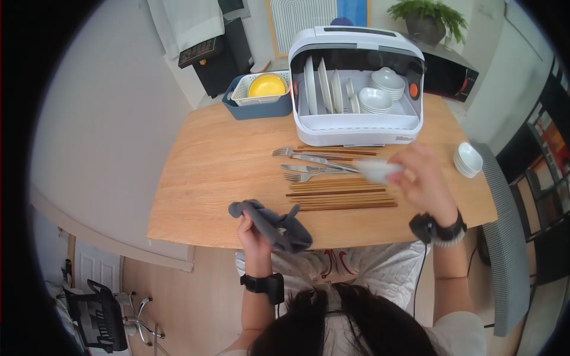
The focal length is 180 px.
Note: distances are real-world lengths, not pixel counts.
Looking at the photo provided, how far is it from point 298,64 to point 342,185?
0.365 meters

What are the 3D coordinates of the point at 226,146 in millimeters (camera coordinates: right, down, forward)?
(-278, -145, 548)

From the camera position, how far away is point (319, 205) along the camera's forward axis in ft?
1.402

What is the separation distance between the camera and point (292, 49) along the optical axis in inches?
13.11

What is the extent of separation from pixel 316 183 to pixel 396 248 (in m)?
0.387

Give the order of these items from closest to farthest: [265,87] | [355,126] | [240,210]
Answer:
[240,210] < [355,126] < [265,87]

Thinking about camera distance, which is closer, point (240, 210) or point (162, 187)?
point (240, 210)

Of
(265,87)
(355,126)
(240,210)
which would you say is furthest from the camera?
(265,87)

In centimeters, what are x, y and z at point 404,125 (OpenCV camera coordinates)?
(28.9, -19.9, 48.0)

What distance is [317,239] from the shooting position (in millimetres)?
394

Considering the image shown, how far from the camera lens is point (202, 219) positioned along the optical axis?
1.431 ft

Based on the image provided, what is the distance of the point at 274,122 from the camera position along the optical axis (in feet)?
1.904

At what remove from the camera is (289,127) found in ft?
1.830

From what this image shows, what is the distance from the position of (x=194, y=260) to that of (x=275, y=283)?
4.209 ft

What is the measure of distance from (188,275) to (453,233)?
1673mm

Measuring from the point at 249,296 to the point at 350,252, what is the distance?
0.623 metres

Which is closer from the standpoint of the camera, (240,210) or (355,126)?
(240,210)

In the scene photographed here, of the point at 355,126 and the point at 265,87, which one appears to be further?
the point at 265,87

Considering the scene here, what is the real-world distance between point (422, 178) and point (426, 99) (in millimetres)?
598

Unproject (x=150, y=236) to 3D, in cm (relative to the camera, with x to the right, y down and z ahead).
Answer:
(-56.9, 16.5, 44.8)

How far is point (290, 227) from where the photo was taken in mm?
366

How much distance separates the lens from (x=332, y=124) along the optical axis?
0.494m

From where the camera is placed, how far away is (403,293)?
465 mm
